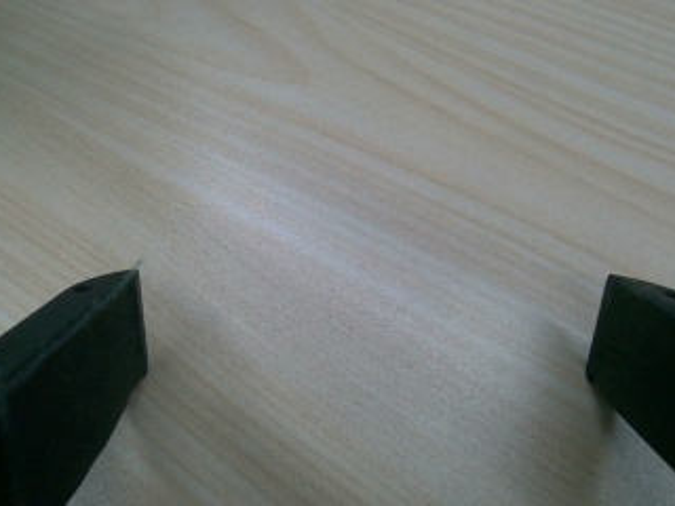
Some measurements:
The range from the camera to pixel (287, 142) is 12 centimeters.
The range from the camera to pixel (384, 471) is 9 centimeters.
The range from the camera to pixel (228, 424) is 9 centimeters.
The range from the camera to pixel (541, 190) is 12 centimeters.
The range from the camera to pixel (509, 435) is 9 centimeters.
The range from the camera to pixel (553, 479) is 9 centimeters.
